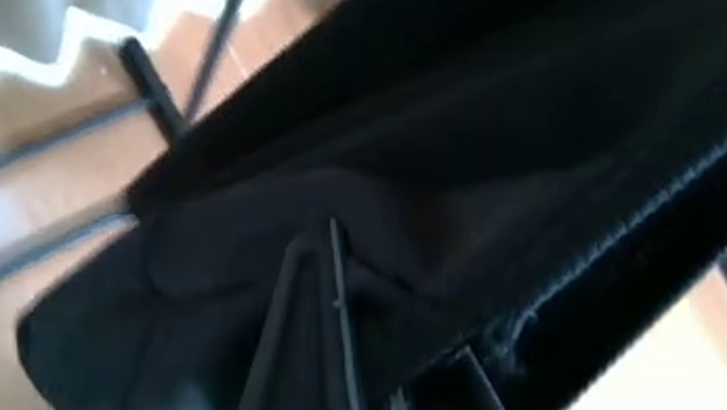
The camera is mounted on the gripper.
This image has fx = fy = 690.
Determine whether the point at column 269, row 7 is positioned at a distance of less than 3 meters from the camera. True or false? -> true
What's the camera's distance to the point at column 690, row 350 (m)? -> 1.51 meters
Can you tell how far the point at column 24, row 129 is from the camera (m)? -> 1.12 meters
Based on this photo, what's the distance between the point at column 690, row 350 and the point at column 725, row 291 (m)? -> 0.19 meters
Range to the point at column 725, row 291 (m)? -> 1.60 meters
